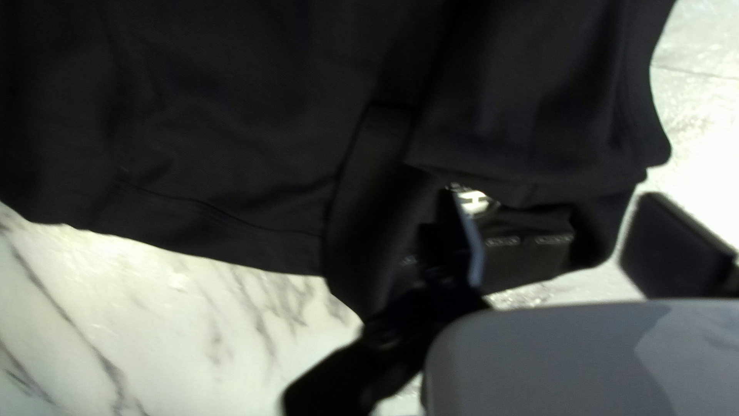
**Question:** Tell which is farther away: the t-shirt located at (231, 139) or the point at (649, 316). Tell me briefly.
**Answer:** That's the t-shirt located at (231, 139).

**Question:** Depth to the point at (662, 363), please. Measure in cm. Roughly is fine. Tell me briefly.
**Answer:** Depth: 7 centimetres.

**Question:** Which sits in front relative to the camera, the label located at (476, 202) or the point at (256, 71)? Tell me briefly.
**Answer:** The nearer one is the point at (256, 71).

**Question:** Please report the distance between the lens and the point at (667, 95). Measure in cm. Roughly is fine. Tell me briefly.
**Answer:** Close to 25 centimetres.

